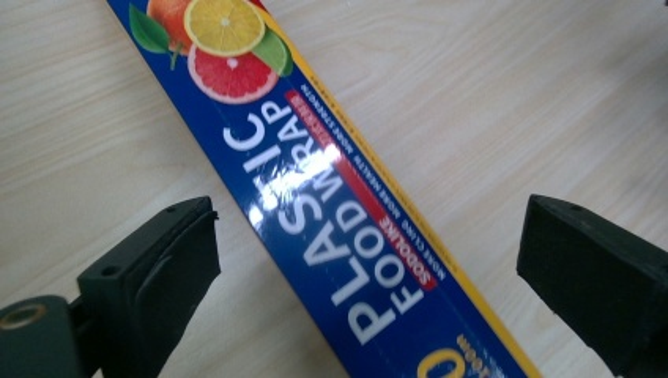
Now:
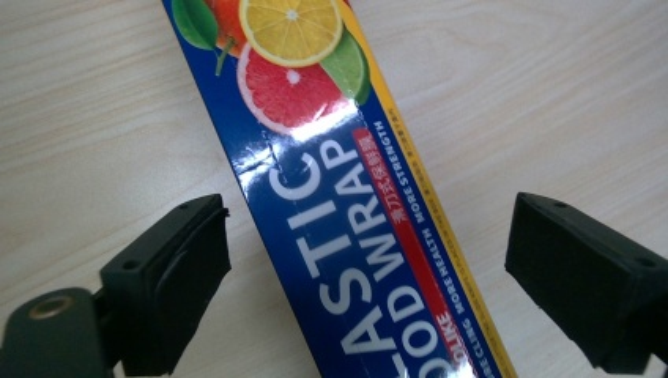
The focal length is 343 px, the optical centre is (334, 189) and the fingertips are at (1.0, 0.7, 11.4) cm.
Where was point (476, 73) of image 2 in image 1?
[388, 69]
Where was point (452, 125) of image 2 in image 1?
[379, 110]
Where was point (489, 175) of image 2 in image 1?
[417, 144]
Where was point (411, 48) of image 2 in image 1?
[332, 58]
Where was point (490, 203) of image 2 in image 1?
[424, 166]
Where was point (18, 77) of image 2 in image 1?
out of view
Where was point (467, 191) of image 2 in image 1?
[401, 160]
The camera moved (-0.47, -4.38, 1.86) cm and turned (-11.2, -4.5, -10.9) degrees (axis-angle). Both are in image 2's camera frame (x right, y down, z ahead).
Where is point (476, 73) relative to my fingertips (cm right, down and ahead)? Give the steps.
Match in image 1: (388, 69)
Lens distortion: small
With the camera's turn undone = (388, 69) rotated by (11.2, 4.5, 10.9) degrees = (454, 1)
Disparity in y = 1 - 73 = -72 px
Pixels from centre = 1 - 189 = -188 px
Depth = (focal length × move down - pixels from centre × move ahead) / disparity = (343 × (-4.38) - (-188) × 1.86) / (-72) = (-1502.34 - (-349.68)) / (-72) = -1152.66 / (-72) = 16.0 cm
Right of the camera = (x - centre x) × depth / focal length = (476 - 334) × 16.0 / 343 = 6.6 cm
Down from the camera = (y - centre y) × depth / focal length = (73 - 189) × 16.0 / 343 = -5.4 cm
From the fingertips = (right, down, depth) - fingertips = (6.6, -5.4, 16.0) - (1.0, 0.7, 11.4) = (5.6, -6.1, 4.6) cm
Would the fingertips close on that exact spot? no
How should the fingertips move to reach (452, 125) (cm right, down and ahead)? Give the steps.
Match in image 1: (379, 110)
Lens distortion: small
With the camera's turn undone = (379, 110) rotated by (11.2, 4.5, 10.9) degrees = (433, 47)
Disparity in y = 47 - 125 = -78 px
Pixels from centre = 47 - 189 = -142 px
Depth = (focal length × move down - pixels from centre × move ahead) / disparity = (343 × (-4.38) - (-142) × 1.86) / (-78) = (-1502.34 - (-264.12)) / (-78) = -1238.22 / (-78) = 15.9 cm
Right of the camera = (x - centre x) × depth / focal length = (452 - 334) × 15.9 / 343 = 5.5 cm
Down from the camera = (y - centre y) × depth / focal length = (125 - 189) × 15.9 / 343 = -3.0 cm
From the fingertips = (right, down, depth) - fingertips = (5.5, -3.0, 15.9) - (1.0, 0.7, 11.4) = (4.5, -3.7, 4.5) cm
Would the fingertips close on that exact spot? no
